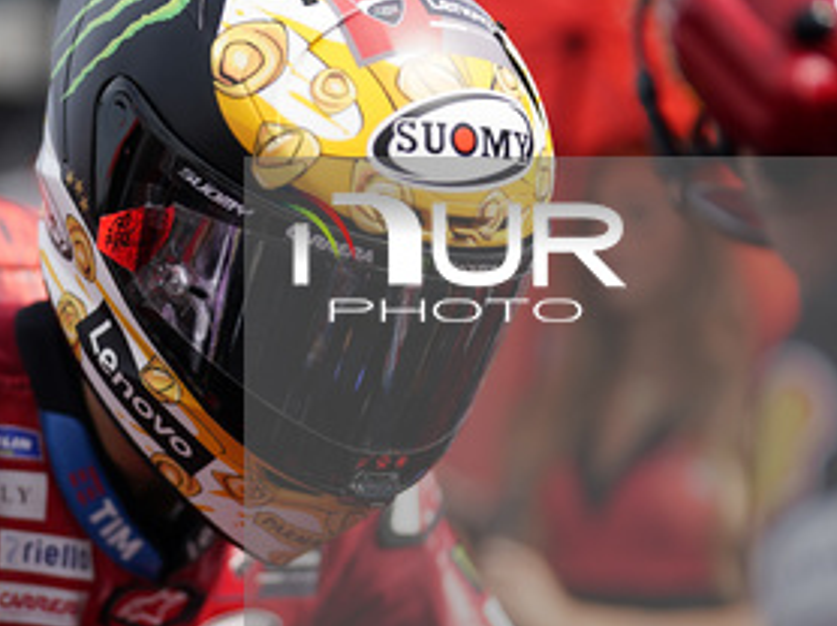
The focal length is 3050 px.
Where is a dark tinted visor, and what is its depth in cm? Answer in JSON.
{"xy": [299, 314], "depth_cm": 135.1}
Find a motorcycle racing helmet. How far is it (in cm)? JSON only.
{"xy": [260, 218], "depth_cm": 136.6}
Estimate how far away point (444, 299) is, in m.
1.319
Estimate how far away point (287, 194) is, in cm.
134.5
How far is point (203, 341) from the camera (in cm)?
141.2
